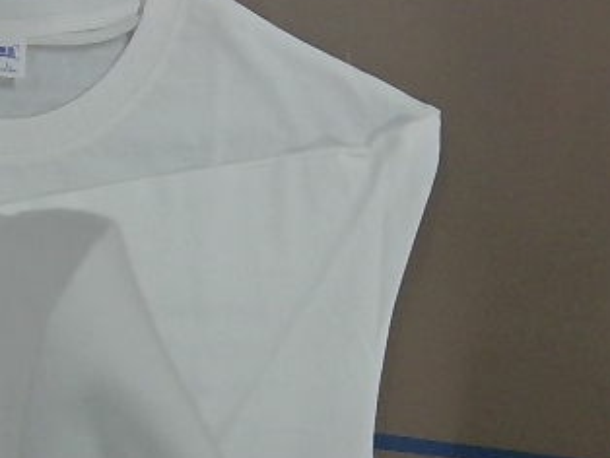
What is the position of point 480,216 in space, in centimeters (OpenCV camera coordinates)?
(11.1, -0.8, 59.2)

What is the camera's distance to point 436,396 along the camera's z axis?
0.58 m

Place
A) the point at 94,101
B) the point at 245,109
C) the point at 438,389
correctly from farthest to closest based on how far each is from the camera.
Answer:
the point at 438,389, the point at 245,109, the point at 94,101

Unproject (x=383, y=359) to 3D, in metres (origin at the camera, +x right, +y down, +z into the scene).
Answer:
(0.047, 0.080, 0.565)

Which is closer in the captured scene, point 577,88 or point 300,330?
point 300,330

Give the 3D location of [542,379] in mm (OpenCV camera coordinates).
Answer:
(154, 98, 614)

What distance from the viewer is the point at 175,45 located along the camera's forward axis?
503mm

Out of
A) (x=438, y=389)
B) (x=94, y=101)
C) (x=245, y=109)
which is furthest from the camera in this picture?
(x=438, y=389)

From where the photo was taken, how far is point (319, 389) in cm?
54.1

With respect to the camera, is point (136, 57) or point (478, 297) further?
point (478, 297)

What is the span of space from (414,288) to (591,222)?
0.14m

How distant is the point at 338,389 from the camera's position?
54.6 cm

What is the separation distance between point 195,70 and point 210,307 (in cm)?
13.5

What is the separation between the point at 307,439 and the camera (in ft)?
1.76

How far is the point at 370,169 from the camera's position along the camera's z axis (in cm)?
55.5

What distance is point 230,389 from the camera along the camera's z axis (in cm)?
51.7

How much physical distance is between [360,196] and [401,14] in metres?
0.12

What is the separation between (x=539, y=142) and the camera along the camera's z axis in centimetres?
60.9

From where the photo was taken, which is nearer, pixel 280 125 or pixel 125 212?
pixel 125 212

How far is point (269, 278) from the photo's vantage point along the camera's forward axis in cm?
52.7

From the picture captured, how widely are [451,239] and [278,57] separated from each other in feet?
0.53

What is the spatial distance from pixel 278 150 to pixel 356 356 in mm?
132

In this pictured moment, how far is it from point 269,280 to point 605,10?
0.988ft
